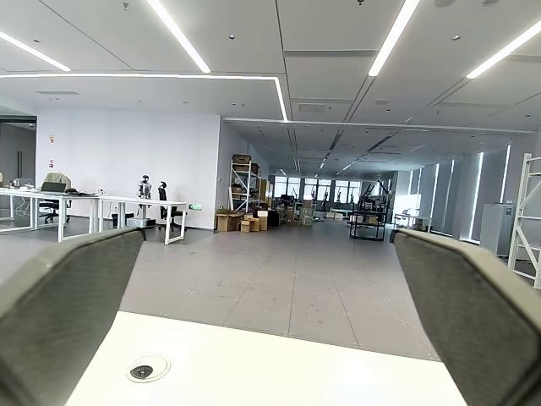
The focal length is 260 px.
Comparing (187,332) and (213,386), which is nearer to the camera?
(213,386)

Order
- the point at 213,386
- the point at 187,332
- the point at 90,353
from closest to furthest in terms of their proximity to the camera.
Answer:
1. the point at 90,353
2. the point at 213,386
3. the point at 187,332

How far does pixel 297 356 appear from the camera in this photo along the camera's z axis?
42.0 centimetres

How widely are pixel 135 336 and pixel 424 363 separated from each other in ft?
1.590

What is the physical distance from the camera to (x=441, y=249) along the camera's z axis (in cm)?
6.7

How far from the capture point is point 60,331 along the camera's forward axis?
0.056m

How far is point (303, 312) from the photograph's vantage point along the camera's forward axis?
1976mm

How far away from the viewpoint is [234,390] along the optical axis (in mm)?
340

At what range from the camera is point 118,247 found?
0.260 ft

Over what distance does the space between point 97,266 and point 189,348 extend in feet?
1.376

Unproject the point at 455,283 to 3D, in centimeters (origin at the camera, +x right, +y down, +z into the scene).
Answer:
(4.6, 1.6, 6.3)

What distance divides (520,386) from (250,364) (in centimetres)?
40.3

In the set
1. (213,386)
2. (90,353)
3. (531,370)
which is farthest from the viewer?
(213,386)

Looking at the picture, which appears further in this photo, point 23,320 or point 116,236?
point 116,236

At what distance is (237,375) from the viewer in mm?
366

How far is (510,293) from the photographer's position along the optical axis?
0.165 feet

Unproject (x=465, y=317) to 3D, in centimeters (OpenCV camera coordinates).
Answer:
(4.7, 2.4, 6.1)

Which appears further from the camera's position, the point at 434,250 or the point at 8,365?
the point at 434,250

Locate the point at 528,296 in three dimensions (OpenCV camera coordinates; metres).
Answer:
(0.050, 0.015, 0.049)

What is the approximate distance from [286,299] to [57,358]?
2210mm

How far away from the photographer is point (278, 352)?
0.426 metres

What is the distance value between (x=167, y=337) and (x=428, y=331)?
0.470 meters
